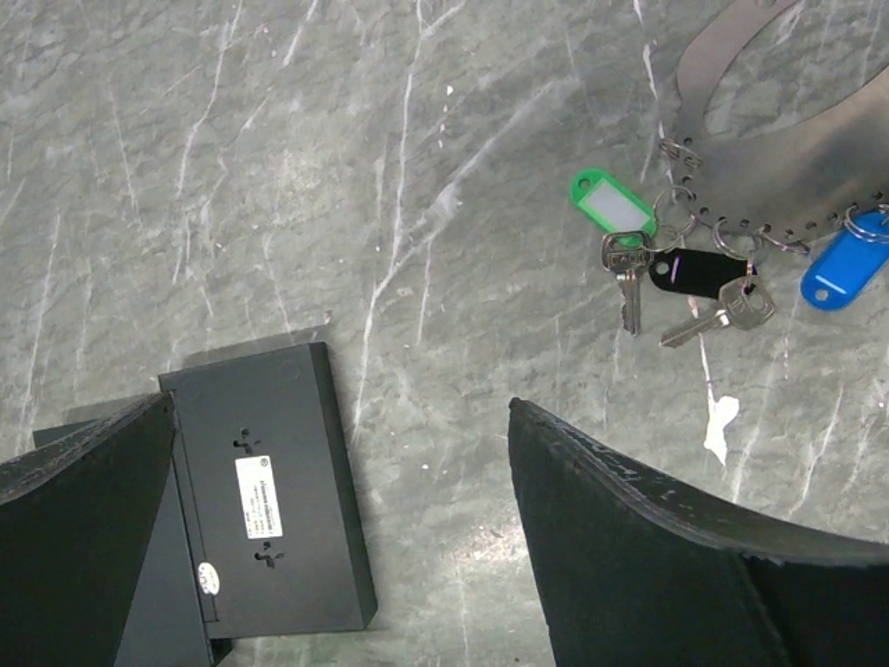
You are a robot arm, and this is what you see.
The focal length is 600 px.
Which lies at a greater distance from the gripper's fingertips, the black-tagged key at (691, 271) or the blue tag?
the blue tag
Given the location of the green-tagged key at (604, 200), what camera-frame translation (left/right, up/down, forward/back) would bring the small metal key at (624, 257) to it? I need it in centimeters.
0.9 cm left, 3.0 cm up and 0.2 cm forward
